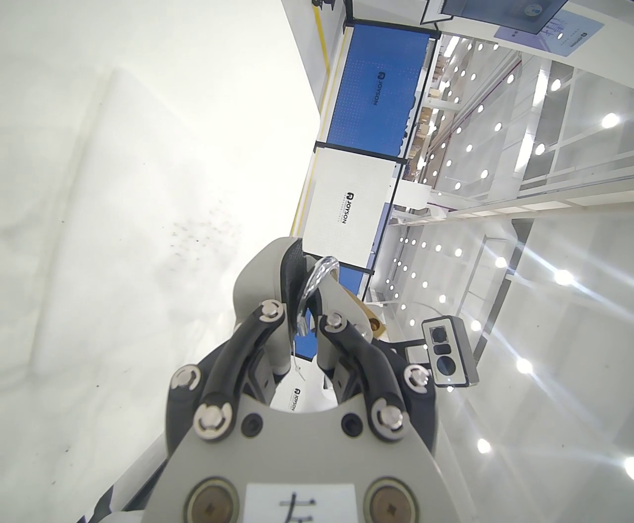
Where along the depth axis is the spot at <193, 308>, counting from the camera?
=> 0.30 metres
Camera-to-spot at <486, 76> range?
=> 7.31 metres
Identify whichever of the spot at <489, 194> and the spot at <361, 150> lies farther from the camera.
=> the spot at <489, 194>
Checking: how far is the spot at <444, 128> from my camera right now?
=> 8.99 metres
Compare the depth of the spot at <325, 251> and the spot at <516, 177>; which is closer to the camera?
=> the spot at <325, 251>
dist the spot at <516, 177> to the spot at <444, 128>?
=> 3.21 metres
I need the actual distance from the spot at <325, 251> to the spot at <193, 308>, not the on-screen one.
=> 2.90 metres
